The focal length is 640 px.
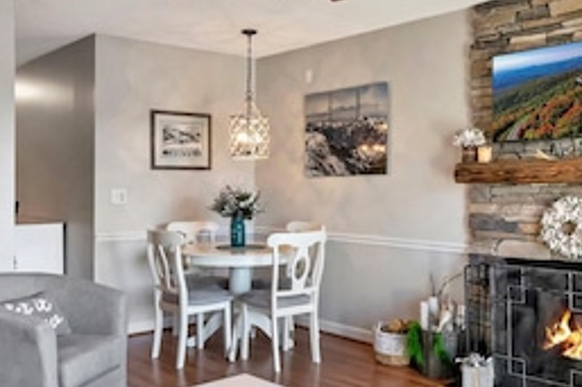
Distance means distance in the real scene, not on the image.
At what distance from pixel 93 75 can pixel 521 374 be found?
389 cm

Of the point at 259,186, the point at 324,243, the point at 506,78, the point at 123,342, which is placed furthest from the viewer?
the point at 259,186

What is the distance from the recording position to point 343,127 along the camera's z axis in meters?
5.26

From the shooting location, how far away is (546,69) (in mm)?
3862

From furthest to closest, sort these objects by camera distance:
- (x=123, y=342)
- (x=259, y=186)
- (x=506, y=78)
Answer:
(x=259, y=186) > (x=506, y=78) > (x=123, y=342)

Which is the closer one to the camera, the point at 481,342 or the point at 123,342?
the point at 123,342

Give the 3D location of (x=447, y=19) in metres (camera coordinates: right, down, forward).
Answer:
(1.11, -1.23, 4.48)

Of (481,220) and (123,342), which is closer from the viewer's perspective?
(123,342)

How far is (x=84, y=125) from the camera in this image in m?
5.37

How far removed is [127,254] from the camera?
211 inches

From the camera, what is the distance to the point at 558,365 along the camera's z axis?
3668 millimetres

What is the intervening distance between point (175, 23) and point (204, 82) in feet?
3.42

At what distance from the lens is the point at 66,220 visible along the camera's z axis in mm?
5667

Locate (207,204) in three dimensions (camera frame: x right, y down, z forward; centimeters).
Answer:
(-76, 10, 585)

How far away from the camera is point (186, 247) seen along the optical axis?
484 cm

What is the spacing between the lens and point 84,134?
17.6 feet

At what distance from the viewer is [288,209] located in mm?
5835

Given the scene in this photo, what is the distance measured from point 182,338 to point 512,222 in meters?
2.35

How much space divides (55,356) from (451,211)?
2.78 meters

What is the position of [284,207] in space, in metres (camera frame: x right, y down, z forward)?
(-0.05, 0.13, 5.88)

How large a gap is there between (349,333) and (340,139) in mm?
1610

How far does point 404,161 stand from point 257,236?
1852mm
